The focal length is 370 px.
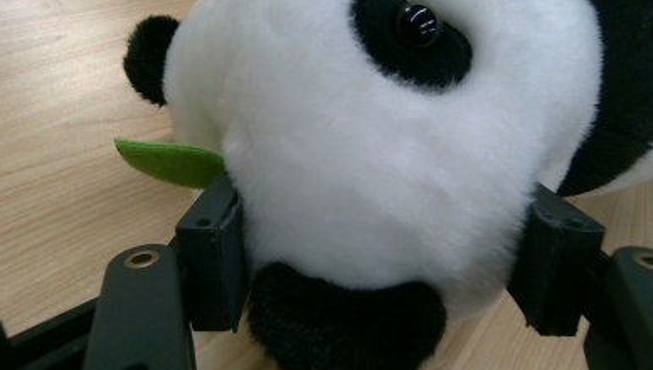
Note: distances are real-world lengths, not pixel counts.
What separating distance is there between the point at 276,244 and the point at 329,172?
0.022m

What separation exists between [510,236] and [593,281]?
0.016 metres

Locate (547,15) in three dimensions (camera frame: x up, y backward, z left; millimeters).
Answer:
(37, -79, -49)

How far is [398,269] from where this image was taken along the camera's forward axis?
3.23 inches

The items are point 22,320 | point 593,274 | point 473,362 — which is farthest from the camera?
point 473,362

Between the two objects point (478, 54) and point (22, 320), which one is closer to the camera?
point (478, 54)

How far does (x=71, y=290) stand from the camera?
115mm

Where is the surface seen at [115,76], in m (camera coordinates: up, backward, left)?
(0.052, -0.173, 0.100)

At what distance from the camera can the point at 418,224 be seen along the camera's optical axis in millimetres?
78

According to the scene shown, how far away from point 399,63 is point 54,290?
0.400 feet

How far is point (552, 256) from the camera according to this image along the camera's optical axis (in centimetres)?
6.8

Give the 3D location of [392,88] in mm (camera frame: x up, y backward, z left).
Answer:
(20, -77, -14)

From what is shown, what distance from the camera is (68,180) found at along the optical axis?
13.7 centimetres

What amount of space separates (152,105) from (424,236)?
0.143 meters

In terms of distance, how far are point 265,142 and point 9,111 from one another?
0.133 meters

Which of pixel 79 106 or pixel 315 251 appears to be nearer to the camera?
pixel 315 251

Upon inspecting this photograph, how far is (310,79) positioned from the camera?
78 millimetres

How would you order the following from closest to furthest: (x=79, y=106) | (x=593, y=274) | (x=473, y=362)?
1. (x=593, y=274)
2. (x=473, y=362)
3. (x=79, y=106)

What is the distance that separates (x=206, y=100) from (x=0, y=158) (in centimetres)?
9.5

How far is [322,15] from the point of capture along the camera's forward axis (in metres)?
0.078

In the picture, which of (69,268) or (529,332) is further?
(529,332)

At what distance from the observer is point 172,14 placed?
21.3 cm

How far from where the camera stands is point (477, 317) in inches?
5.62
